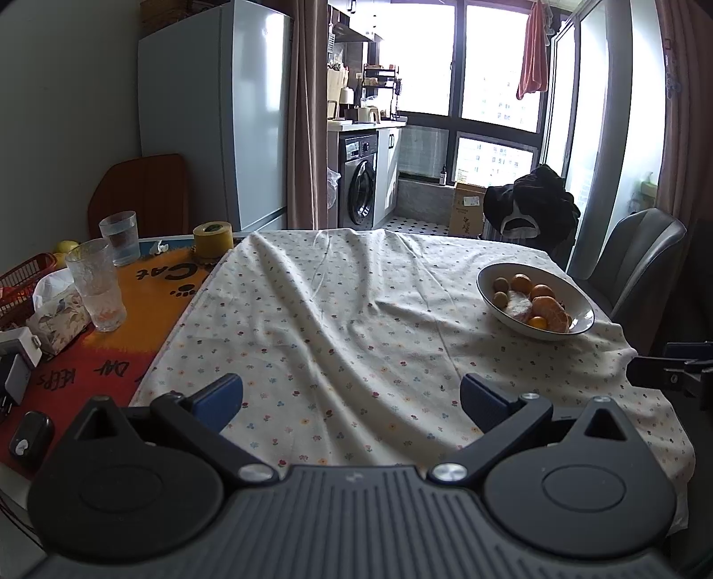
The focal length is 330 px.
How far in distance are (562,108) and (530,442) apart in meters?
2.73

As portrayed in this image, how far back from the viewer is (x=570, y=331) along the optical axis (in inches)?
16.87

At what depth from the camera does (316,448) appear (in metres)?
0.28

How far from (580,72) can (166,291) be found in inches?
92.15

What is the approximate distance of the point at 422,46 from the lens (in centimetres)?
229.6

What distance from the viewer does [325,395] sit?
33.3 cm

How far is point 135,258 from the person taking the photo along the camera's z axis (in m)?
0.60

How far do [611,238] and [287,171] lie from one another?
142.6cm

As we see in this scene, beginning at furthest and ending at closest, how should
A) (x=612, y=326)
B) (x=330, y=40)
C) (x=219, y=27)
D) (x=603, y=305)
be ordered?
(x=330, y=40) > (x=603, y=305) > (x=219, y=27) > (x=612, y=326)

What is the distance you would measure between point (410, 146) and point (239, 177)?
7.437 ft

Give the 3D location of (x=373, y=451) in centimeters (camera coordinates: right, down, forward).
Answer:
(1.9, 14.1, 27.9)

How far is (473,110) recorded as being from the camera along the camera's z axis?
2435 millimetres

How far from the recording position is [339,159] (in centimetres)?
170.8

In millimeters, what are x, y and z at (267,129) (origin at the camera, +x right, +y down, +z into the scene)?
(-321, -629, 1101)

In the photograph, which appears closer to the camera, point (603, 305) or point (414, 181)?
point (603, 305)

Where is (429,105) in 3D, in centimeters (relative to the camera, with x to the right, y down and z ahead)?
(69.3, -174.0, 259.1)

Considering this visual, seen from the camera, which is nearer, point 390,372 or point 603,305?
point 390,372

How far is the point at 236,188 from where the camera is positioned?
104.1 cm

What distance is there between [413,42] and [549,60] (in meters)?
1.21

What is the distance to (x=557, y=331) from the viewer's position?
410 millimetres

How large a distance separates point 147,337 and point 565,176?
7.398 feet

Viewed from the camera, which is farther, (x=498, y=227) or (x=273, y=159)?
(x=498, y=227)

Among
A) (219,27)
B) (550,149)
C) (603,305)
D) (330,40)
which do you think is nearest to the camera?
(219,27)
